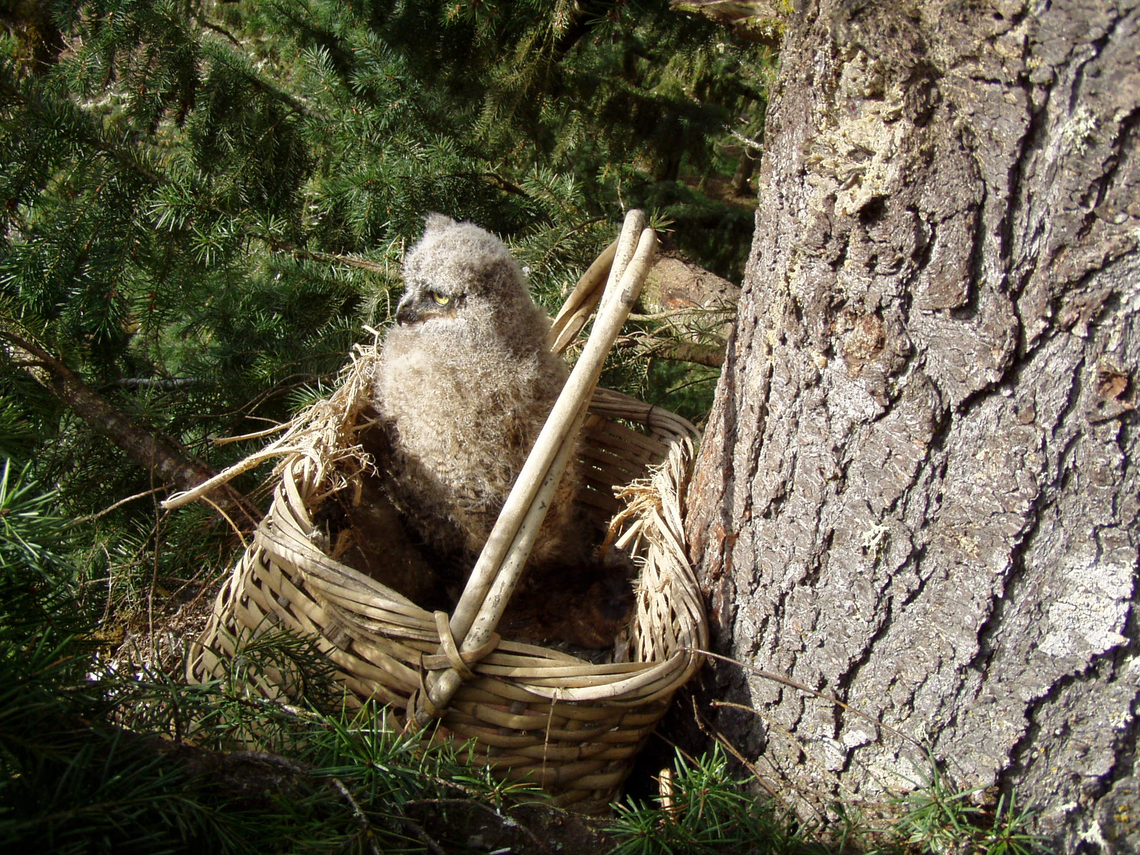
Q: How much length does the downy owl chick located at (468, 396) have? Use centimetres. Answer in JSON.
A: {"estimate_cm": 29.3}
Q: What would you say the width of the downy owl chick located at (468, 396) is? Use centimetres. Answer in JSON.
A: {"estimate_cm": 15.0}
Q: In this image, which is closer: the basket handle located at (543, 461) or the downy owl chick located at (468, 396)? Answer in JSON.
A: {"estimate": "basket handle"}
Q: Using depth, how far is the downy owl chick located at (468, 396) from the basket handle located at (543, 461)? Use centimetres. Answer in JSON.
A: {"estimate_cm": 19.9}
